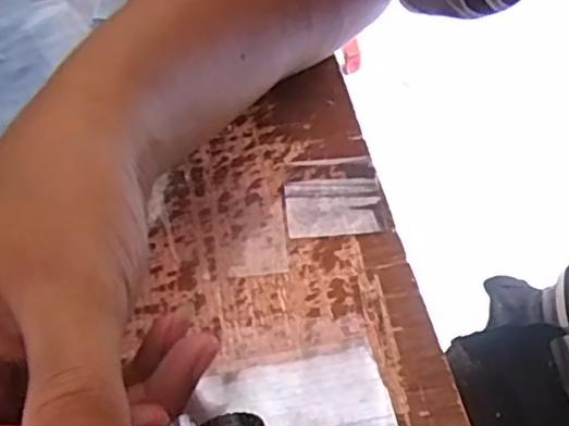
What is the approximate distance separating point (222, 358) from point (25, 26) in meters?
0.227

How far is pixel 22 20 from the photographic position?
0.384m

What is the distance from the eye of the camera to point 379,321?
0.274m

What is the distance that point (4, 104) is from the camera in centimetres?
34.3

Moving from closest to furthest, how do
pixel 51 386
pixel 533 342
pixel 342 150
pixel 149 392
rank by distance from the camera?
pixel 51 386, pixel 149 392, pixel 342 150, pixel 533 342

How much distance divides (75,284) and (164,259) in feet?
0.383

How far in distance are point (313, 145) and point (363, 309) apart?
0.099 m

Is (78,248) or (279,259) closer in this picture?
(78,248)

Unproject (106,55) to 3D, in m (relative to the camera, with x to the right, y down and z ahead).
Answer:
(-0.061, -0.053, 0.240)

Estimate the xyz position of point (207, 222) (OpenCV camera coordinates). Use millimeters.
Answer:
(-35, 5, 309)

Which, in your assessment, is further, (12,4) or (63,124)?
(12,4)

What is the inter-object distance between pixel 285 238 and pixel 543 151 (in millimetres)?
385

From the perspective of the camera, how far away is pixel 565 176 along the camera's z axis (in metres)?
0.593

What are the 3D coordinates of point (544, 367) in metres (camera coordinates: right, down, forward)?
(0.159, 0.094, 0.388)

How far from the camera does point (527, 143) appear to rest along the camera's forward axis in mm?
607

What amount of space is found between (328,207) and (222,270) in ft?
0.193

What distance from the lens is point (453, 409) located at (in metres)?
0.245

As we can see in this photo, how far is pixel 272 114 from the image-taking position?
35.3 cm

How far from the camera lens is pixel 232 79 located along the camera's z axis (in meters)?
0.301

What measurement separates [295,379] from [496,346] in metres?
0.196

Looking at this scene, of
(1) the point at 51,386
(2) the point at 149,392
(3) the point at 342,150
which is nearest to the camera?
(1) the point at 51,386

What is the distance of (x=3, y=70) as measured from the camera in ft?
1.182

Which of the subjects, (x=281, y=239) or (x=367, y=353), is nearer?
(x=367, y=353)
